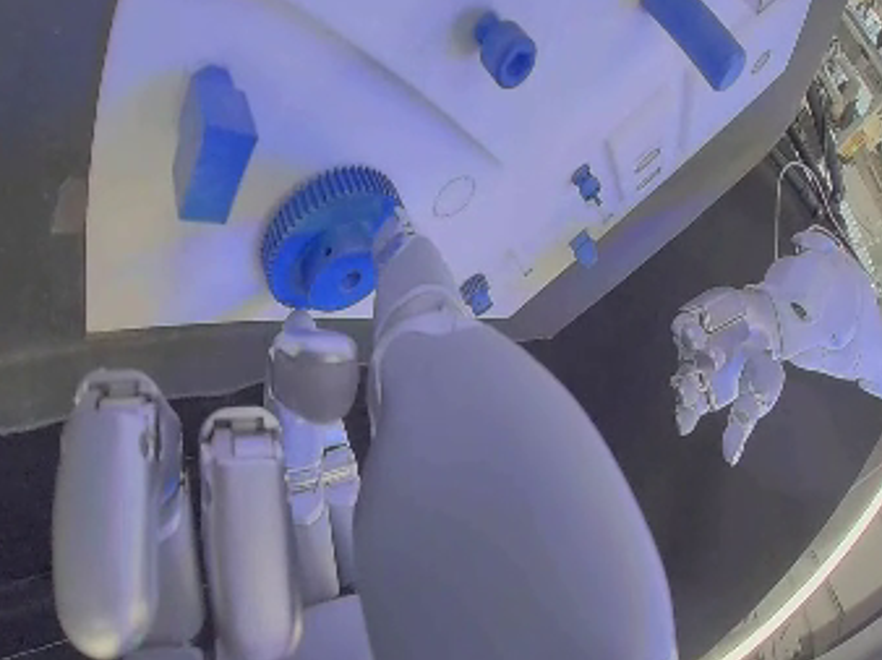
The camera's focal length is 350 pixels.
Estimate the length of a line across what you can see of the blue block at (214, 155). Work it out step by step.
Real span ≈ 2.9 cm
Edges: (205, 220), (226, 72)
Span in pixels = sqrt((226 - 205)^2 + (220 - 72)^2) = 149 px
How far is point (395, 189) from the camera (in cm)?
13.6
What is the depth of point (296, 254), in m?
0.119
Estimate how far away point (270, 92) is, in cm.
7.8
